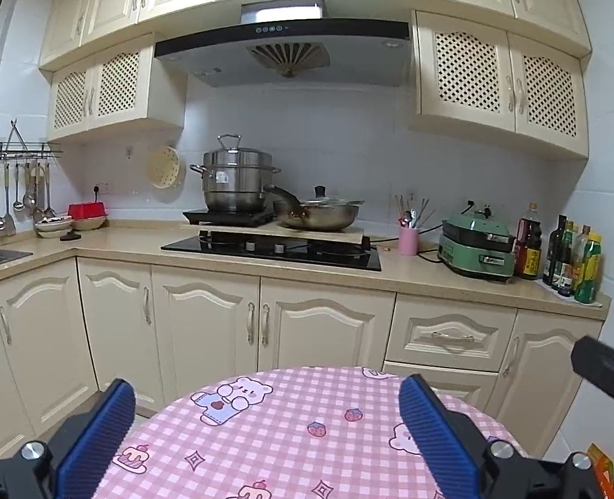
Using depth, how far is pixel (x=216, y=96) from pixel (x=285, y=384) (cm)?
Answer:
143.1 centimeters
How far off is pixel (x=285, y=384) from whoever took this picture (cm)?
Answer:
51.4 centimeters
How far does the camera sit from pixel (x=216, y=96) (cm)?
Answer:
147.1 centimeters
Of pixel (x=21, y=418) and pixel (x=38, y=217), which is a longer way from the camera?
Answer:
pixel (x=38, y=217)
Check whether the distance from the camera to pixel (x=307, y=345) is below 200 centimeters.
Answer:
yes
Checking: how far is pixel (x=192, y=310) from pixel (x=41, y=268) (cm)?
Answer:
62.1 centimeters
